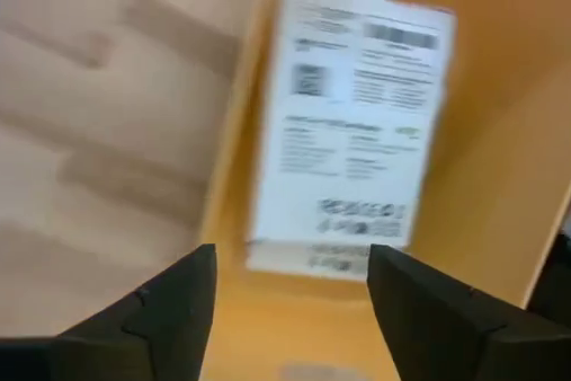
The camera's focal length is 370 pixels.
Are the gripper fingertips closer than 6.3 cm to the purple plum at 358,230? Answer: The camera can't see the purple plum from here.
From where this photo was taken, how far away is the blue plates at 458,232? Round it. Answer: I don't see any blue plates in this image.
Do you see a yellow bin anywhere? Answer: yes
